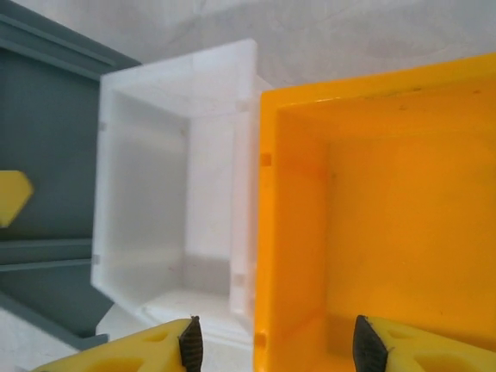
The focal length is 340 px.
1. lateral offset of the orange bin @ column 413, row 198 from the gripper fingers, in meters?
right: 0.084 meters
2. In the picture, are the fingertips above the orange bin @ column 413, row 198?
no
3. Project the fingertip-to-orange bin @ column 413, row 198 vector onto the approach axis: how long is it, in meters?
0.119 meters
